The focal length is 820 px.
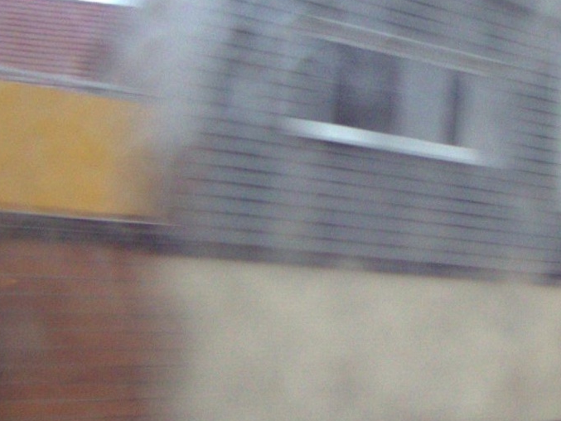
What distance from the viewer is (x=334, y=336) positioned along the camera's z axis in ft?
23.0

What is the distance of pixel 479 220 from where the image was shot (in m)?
7.74

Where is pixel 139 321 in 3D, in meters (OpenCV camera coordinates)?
(-1.06, 0.82, 6.43)

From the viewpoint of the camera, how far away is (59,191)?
6.48 m

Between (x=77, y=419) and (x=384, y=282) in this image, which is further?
(x=384, y=282)

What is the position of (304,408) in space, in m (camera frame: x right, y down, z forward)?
(0.21, 1.63, 6.90)

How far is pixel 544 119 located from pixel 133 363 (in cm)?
460

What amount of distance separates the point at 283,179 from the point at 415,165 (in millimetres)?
1302

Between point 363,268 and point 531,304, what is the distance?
190 centimetres

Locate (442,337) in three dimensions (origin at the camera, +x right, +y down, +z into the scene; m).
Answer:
(1.51, 1.13, 7.42)

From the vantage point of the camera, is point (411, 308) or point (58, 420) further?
point (411, 308)

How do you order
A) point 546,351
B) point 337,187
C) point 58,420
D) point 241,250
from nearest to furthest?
1. point 58,420
2. point 241,250
3. point 337,187
4. point 546,351

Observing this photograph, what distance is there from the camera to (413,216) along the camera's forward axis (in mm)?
7427

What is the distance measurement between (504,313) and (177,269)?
320 centimetres

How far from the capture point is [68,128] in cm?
653

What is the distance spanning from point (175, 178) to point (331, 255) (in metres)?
1.58

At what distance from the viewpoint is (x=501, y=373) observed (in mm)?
7644

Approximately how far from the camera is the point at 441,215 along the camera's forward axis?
755 centimetres

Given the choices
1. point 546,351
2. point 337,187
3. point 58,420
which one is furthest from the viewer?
point 546,351

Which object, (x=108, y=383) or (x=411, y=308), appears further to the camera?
(x=411, y=308)

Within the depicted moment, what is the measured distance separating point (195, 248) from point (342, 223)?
4.38 feet

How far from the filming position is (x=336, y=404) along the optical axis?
7.00 metres

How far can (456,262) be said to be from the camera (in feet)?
24.9
